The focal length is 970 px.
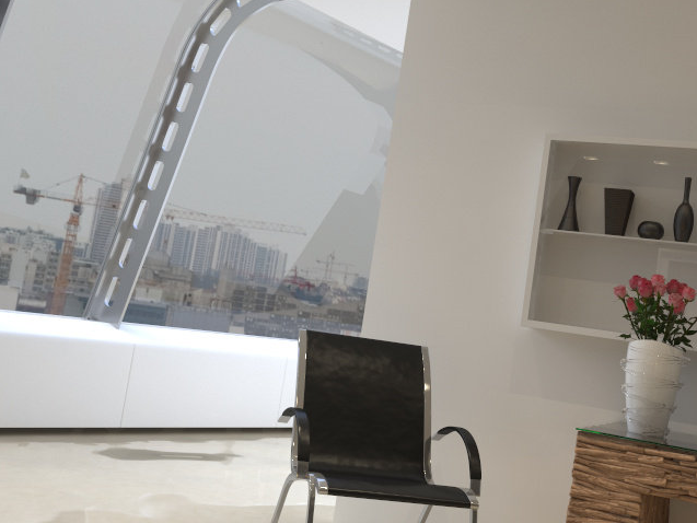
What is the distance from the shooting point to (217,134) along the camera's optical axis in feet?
24.0

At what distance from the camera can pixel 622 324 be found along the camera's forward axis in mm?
4305

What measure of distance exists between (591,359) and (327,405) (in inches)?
49.3

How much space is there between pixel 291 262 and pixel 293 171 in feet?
2.77

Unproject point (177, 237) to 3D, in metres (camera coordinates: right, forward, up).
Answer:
(-1.29, 7.43, 0.18)

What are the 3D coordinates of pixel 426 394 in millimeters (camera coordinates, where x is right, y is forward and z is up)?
(356, 4461, -604)

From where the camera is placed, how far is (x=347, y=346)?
448 centimetres

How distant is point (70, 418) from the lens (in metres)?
6.48

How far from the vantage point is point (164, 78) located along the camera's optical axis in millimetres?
6807

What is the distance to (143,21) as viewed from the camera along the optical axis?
650 centimetres

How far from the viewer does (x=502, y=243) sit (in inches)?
188

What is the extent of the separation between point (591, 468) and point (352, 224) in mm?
5268

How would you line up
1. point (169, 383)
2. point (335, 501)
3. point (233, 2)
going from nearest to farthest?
point (335, 501) → point (233, 2) → point (169, 383)

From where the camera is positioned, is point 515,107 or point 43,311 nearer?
point 515,107

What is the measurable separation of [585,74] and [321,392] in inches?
78.6

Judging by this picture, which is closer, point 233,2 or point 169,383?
point 233,2

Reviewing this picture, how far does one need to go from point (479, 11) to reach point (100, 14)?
8.73ft

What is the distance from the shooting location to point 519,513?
15.1 feet

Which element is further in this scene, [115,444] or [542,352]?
[115,444]

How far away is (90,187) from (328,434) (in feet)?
10.6

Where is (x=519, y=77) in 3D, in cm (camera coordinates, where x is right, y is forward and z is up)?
(86, 483, 93)

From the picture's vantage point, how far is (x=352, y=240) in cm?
886

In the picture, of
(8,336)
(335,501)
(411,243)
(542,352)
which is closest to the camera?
(542,352)
